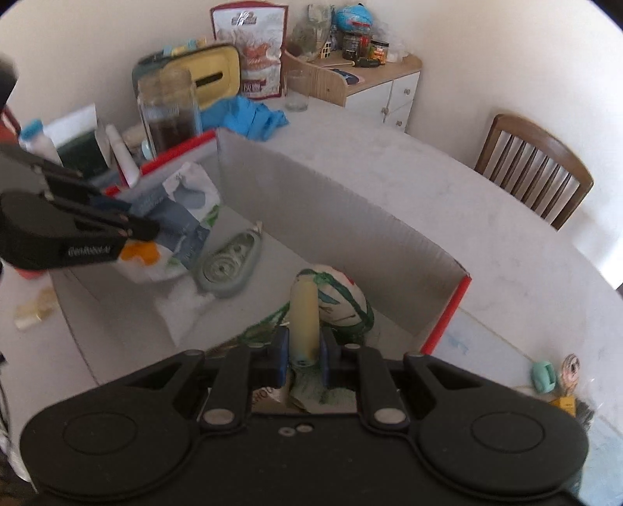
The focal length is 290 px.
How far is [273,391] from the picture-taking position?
18.7cm

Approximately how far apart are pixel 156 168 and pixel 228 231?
0.374ft

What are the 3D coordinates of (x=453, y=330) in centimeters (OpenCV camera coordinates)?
(15.5, 6.8, 27.1)

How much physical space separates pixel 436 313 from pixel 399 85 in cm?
85.5

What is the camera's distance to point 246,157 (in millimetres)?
271

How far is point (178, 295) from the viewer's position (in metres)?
0.252

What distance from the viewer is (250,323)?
0.261 metres

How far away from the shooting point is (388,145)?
0.471 m

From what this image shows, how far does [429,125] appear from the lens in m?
1.014

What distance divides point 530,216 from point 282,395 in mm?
501

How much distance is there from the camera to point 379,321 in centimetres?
26.7

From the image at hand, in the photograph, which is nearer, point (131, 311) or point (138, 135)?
point (131, 311)

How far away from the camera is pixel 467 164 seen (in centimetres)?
100.8

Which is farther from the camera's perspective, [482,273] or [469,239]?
[469,239]

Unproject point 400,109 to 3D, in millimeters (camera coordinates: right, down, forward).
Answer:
(343, -562, 896)

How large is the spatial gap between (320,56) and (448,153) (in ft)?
2.138

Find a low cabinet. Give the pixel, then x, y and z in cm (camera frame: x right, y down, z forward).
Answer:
(385, 89), at (23.3, -51.3, 71.0)
